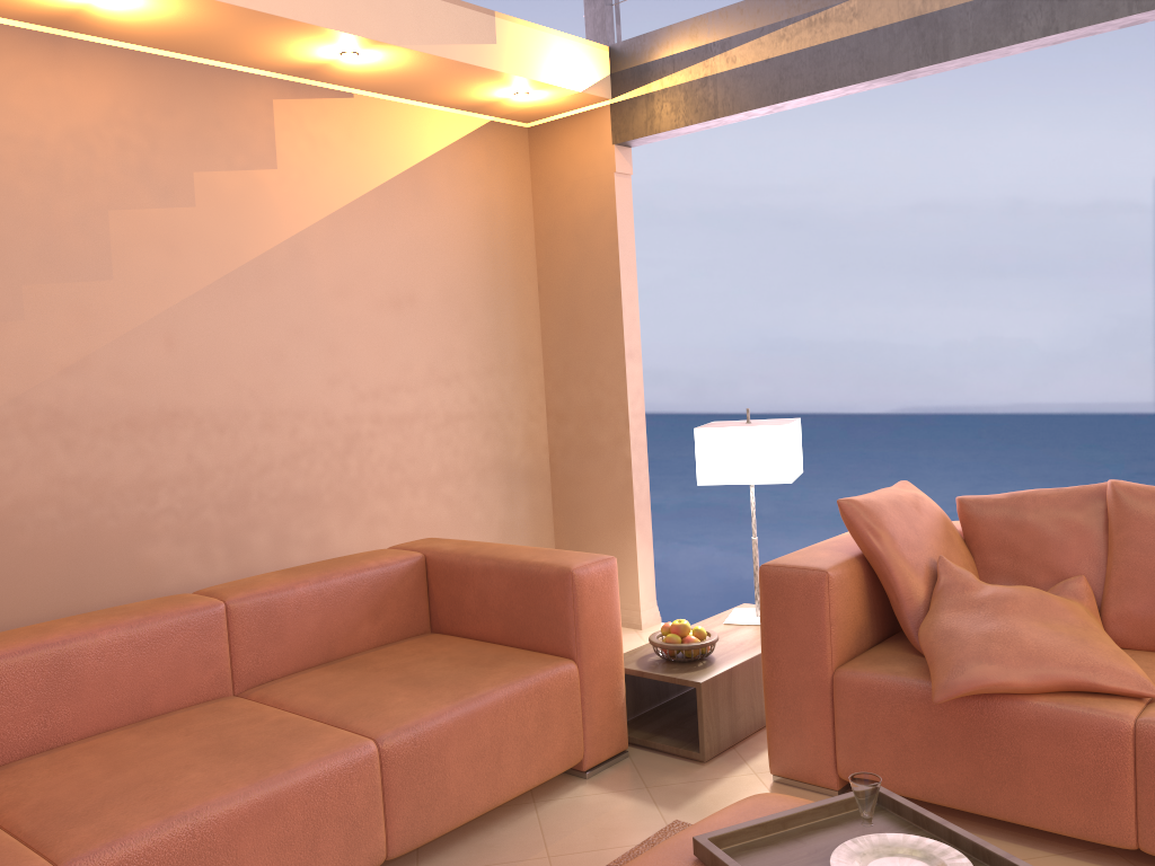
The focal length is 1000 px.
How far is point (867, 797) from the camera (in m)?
1.893
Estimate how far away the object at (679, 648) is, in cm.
337.2
